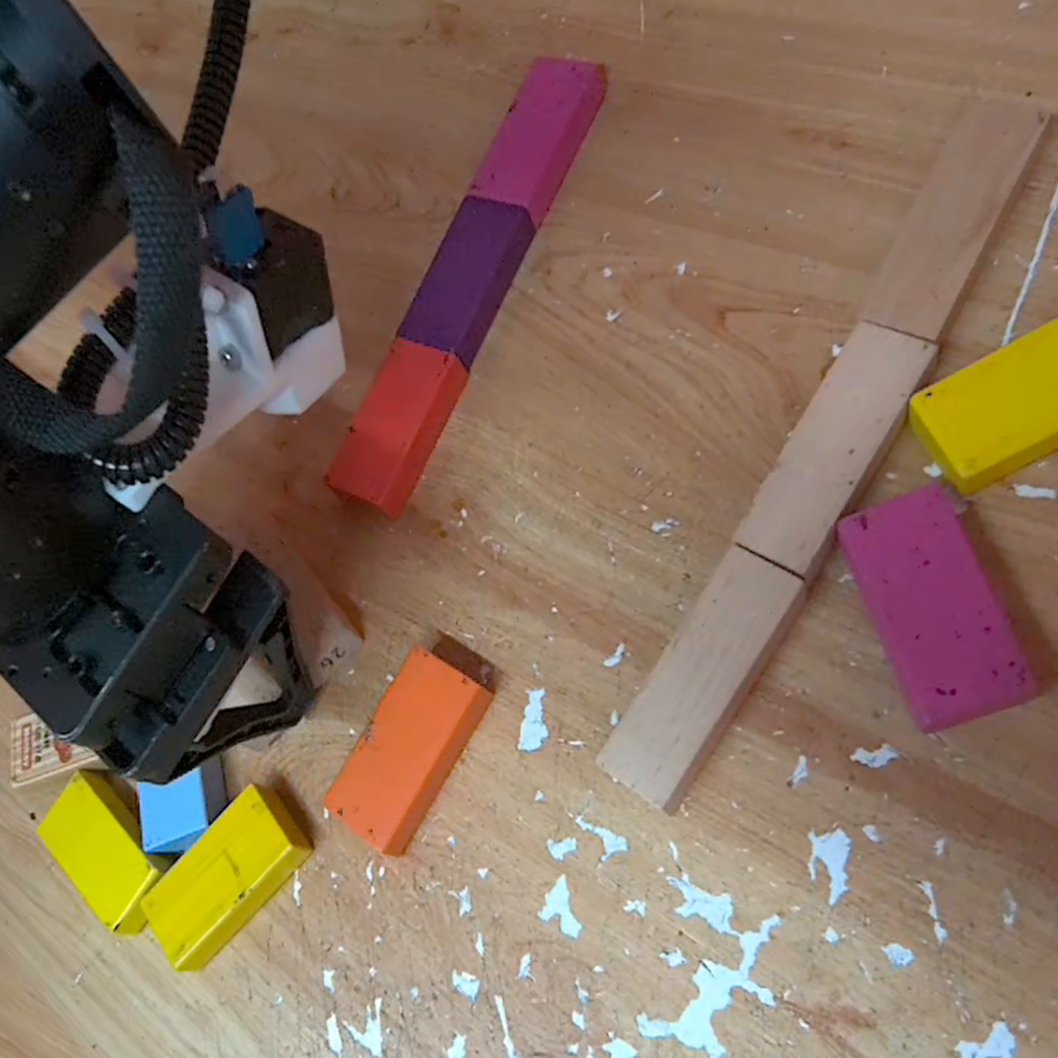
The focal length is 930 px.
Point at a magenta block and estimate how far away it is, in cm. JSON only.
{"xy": [935, 606], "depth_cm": 25.6}
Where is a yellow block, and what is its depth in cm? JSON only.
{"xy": [1042, 384], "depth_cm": 26.1}
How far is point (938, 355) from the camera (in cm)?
28.3
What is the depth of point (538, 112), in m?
0.362
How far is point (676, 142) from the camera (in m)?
0.346
